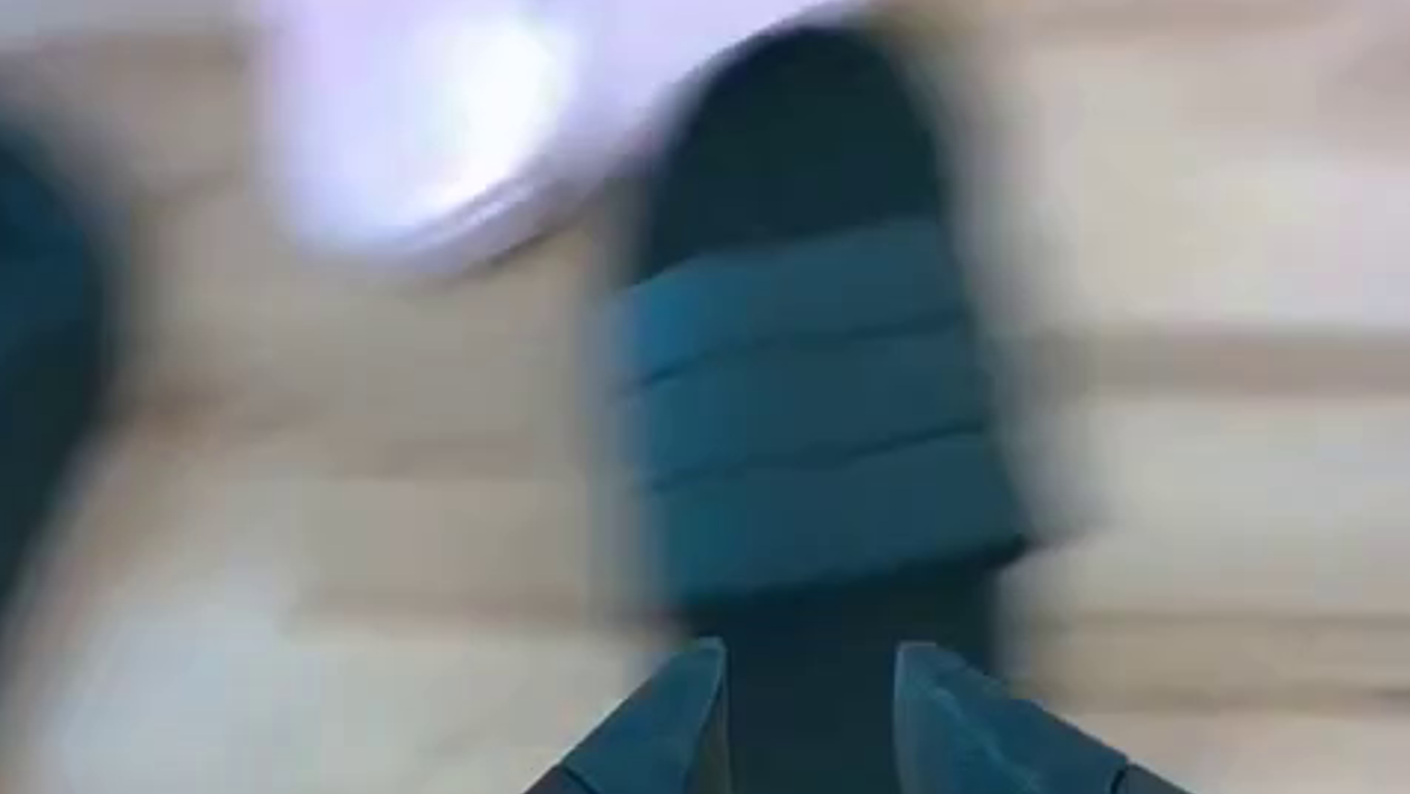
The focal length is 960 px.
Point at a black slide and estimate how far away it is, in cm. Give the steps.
Position in the image: (801, 345)
Endpoints: (655, 585), (1024, 512)
Span in pixels = sqrt((1024 - 655)^2 + (585 - 512)^2) = 376 px
Actual span: about 9.2 cm
Depth = focal length * actual span / span in pixels = 960 * 9.2 / 376 = 23.5 cm
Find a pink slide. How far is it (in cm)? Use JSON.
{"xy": [466, 102], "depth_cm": 27.2}
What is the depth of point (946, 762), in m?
0.088
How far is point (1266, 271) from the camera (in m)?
0.247
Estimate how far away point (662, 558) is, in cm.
24.0
